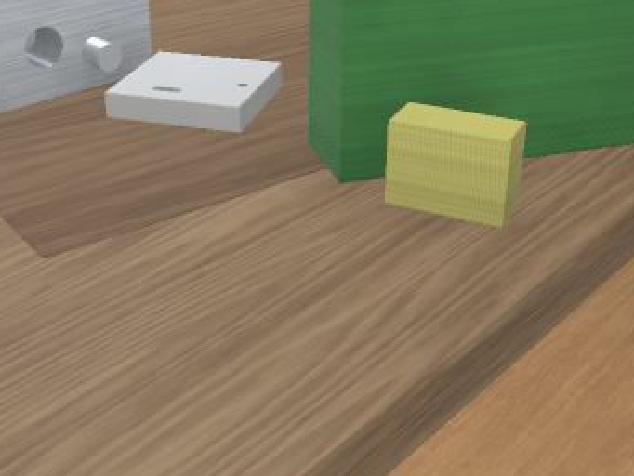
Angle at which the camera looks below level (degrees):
29°
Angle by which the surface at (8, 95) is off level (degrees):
90°
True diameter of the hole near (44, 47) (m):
0.024 meters
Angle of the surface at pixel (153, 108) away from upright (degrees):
1°
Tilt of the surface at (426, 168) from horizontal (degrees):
90°
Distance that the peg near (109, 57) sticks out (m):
0.017 meters
